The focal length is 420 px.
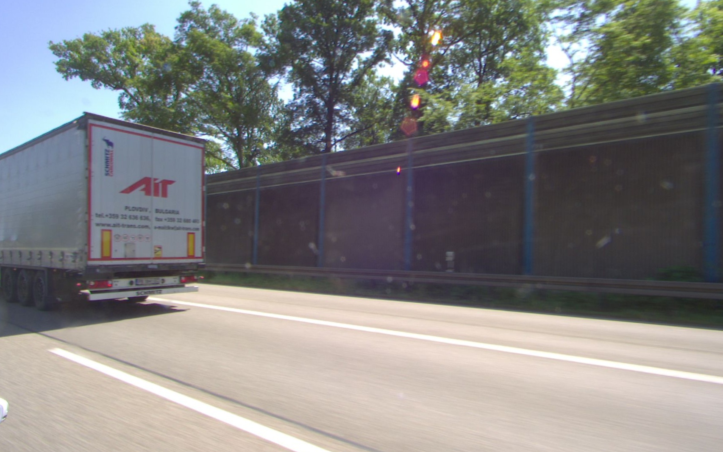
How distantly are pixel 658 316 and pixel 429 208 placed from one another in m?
6.84

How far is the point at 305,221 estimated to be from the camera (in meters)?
17.0

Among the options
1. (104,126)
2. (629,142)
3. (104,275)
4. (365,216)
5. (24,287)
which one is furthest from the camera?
(365,216)

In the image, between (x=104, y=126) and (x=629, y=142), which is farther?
(x=629, y=142)

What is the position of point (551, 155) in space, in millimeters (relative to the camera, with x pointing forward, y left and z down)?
(11294, -5220, -1851)

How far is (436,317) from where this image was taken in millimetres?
8770

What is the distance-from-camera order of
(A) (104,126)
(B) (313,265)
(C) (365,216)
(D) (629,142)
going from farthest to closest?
(B) (313,265), (C) (365,216), (D) (629,142), (A) (104,126)

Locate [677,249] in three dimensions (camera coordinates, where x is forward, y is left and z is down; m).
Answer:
(9.42, -7.35, 0.53)

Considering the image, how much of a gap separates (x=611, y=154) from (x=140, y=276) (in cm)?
1250

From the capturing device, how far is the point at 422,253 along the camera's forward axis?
44.7 feet

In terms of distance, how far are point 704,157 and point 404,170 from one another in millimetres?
8116

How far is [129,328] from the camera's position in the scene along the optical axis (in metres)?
7.80

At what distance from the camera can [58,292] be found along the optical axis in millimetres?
9635

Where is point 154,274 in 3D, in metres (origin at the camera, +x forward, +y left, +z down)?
(10.62, 5.20, 1.19)

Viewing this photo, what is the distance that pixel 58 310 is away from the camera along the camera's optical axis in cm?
1005

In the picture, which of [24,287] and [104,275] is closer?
[104,275]

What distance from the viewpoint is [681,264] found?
30.6 feet

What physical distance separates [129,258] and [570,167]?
10750mm

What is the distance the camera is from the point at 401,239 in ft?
46.4

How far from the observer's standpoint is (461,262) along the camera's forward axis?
41.7 ft

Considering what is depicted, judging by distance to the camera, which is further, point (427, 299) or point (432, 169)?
point (432, 169)

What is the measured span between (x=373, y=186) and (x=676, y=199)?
350 inches

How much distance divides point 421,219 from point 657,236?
6.46m
